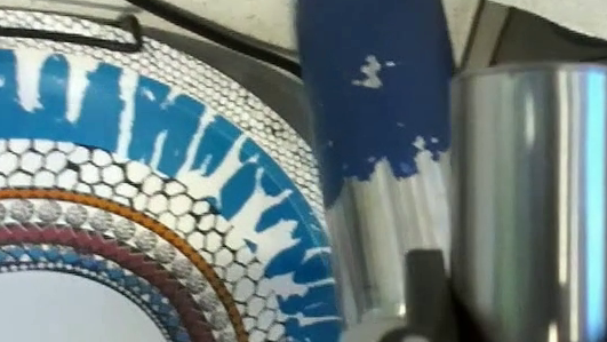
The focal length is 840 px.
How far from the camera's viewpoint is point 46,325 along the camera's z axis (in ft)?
1.486

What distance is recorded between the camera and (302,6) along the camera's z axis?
403 millimetres

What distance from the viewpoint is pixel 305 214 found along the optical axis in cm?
50.0

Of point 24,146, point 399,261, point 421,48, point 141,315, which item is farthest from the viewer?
point 141,315

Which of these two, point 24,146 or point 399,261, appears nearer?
point 399,261

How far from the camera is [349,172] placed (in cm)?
36.2

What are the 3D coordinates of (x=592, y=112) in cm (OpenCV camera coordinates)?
(4.6, -0.9, 13.1)

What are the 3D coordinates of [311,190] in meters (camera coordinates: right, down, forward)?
(0.005, 0.012, 0.496)

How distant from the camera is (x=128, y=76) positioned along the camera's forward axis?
1.469 feet

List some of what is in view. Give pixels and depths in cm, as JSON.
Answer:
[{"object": "metal container", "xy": [537, 171], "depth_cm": 13.1}]

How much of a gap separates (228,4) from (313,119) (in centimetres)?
9.0

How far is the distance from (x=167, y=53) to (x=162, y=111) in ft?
0.110

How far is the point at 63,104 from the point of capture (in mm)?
439

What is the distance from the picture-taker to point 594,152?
0.131 meters

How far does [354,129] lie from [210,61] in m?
0.143

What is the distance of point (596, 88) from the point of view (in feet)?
0.429

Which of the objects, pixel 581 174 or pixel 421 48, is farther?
pixel 421 48

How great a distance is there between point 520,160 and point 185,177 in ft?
1.154
